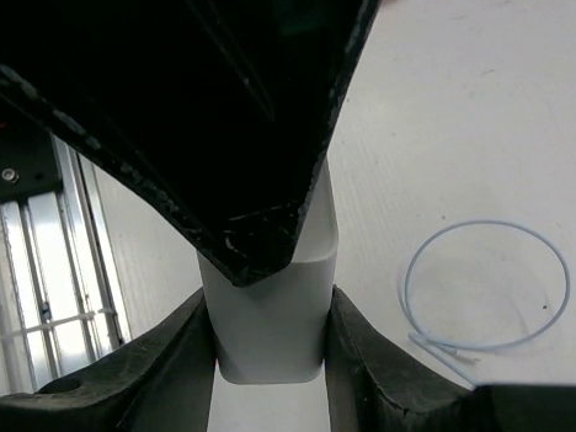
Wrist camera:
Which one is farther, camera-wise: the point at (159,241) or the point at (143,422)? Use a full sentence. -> In terms of distance to the camera, between the point at (159,241) and the point at (143,422) the larger belongs to the point at (159,241).
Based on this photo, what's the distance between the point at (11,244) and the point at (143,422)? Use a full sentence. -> The Euclidean distance from the point at (11,244) to the point at (143,422) measures 36.7 centimetres.
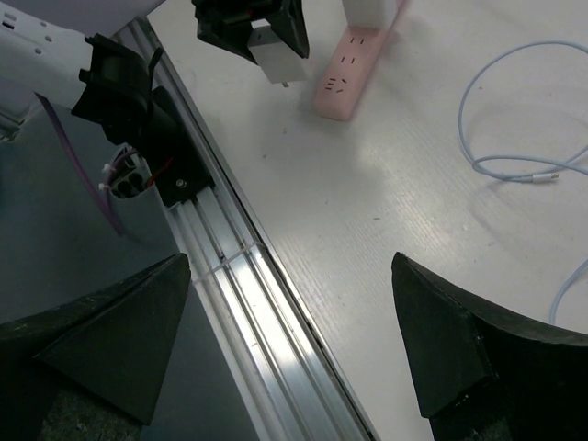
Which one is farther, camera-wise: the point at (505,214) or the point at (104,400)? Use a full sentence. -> In terms of distance to the camera, between the point at (505,214) and the point at (104,400) the larger belongs to the point at (505,214).
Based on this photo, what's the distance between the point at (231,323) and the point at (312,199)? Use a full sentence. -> The Euclidean distance from the point at (231,323) to the point at (312,199) measures 16.1 centimetres.
